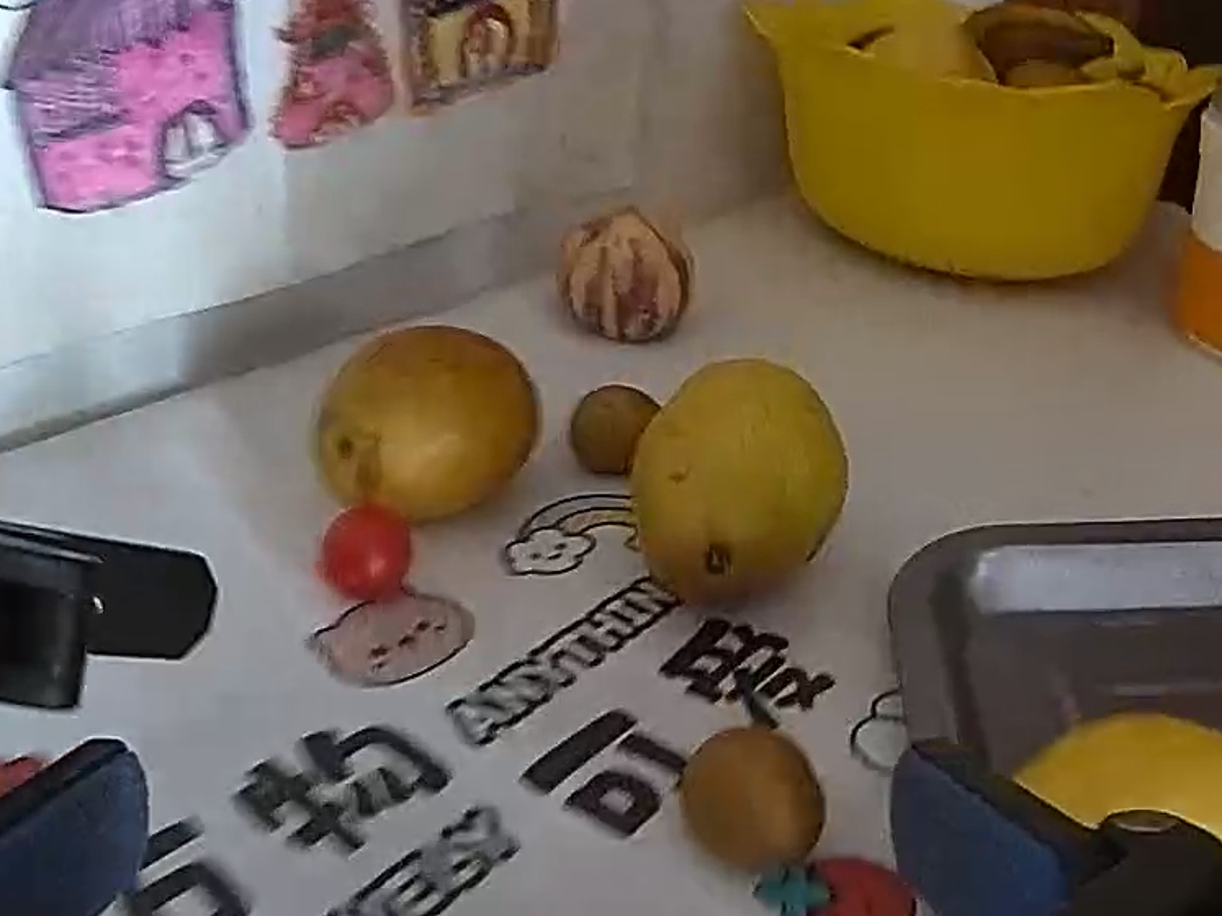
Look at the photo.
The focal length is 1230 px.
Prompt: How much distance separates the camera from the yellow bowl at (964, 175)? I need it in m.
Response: ~0.439 m.

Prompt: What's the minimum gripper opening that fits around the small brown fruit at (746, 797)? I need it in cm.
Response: ~2.6 cm.

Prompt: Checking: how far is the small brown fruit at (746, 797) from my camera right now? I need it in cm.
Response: ~21.9 cm.

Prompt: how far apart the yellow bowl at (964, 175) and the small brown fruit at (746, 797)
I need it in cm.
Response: ~30.7 cm.

